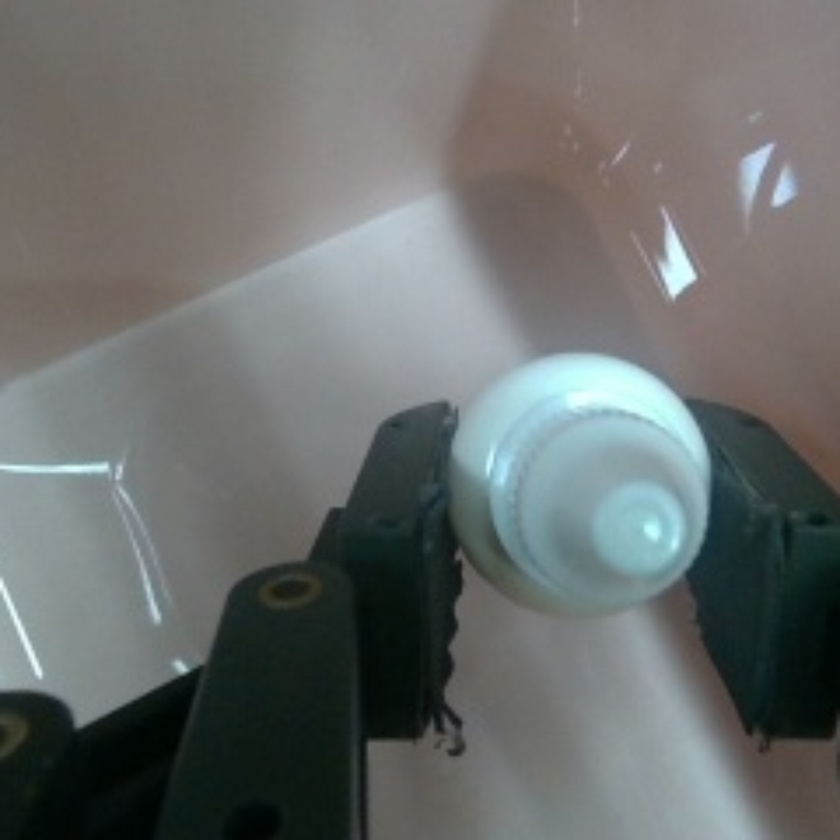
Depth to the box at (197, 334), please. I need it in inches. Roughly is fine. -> 6 inches
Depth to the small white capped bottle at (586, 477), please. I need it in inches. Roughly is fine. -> 3 inches
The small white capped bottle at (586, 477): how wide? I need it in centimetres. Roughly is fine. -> 3 centimetres
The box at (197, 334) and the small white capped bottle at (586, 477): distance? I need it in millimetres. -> 98 millimetres
